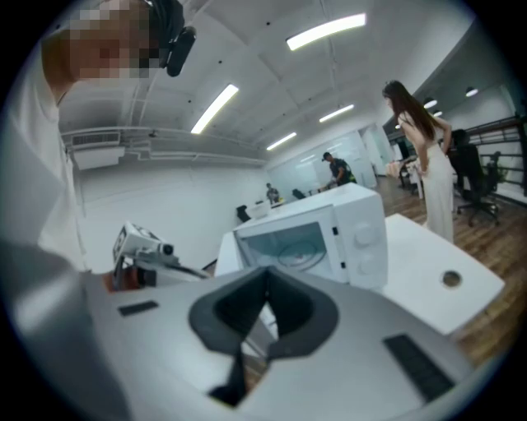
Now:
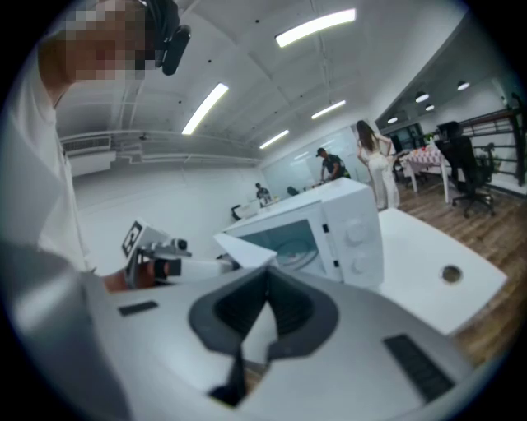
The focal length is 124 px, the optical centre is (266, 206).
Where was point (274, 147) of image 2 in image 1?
[281, 149]
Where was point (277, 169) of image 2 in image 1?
[282, 171]
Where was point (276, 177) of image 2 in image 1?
[281, 179]
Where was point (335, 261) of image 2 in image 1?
[342, 263]
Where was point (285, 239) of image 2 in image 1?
[293, 241]
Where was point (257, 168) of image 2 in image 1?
[263, 169]
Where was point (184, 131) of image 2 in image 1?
[193, 130]
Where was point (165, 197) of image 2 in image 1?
[171, 195]
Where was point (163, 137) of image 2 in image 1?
[172, 135]
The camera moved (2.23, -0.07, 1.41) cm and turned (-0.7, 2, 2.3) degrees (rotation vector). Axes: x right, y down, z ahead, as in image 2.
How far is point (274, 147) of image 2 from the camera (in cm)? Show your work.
Match in image 1: (281, 149)
Lens distortion: small
With the camera's turn undone = (281, 149) rotated by (0.7, -2, -2.3) degrees = (274, 147)
Shift in x = 274 − 274 = 0 px, too small to triangulate
Depth by eye ≈ 536.7 cm
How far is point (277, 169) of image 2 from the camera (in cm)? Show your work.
Match in image 1: (282, 171)
Lens distortion: small
With the camera's turn undone = (282, 171) rotated by (0.7, -2, -2.3) degrees = (276, 169)
Shift in x = 276 − 277 = -1 px, too small to triangulate
Depth by eye ≈ 550.9 cm
